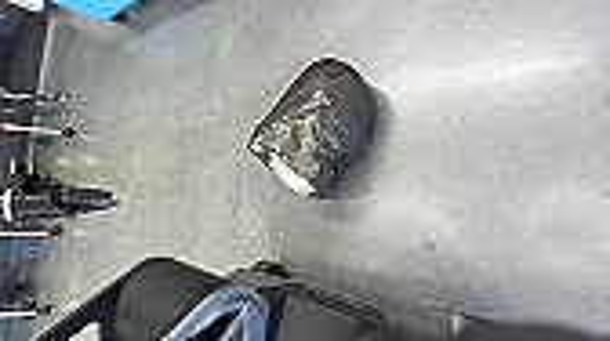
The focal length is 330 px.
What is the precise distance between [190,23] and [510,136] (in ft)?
4.627

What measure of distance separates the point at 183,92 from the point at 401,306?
4.101 ft

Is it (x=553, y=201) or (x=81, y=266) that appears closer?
(x=553, y=201)

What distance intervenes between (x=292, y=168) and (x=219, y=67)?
2.492 feet

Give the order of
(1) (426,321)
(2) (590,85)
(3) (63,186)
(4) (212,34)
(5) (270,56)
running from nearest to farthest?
(3) (63,186)
(2) (590,85)
(1) (426,321)
(5) (270,56)
(4) (212,34)

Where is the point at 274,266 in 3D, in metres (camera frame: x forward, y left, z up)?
(0.953, 0.087, -0.280)

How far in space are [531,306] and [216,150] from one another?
3.537 feet

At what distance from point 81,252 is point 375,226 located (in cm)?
185.0

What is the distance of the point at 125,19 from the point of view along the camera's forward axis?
1.965 meters

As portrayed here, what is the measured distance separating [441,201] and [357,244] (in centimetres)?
24.3

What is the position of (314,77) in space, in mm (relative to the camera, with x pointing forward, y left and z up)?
(826, -25, 235)

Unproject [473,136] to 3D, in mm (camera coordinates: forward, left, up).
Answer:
(751, -390, 80)

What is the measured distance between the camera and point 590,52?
65.2 cm

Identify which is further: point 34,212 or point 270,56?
point 270,56

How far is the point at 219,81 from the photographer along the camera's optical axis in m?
1.331

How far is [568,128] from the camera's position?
0.654 meters

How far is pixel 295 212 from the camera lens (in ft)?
3.313

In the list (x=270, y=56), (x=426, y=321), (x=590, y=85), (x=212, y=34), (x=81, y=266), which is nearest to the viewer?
(x=590, y=85)

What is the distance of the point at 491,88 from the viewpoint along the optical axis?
744 mm

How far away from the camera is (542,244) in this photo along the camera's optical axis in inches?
25.64

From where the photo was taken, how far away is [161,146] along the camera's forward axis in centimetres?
153.4

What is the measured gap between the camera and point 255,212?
1.113 metres

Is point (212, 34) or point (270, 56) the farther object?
point (212, 34)
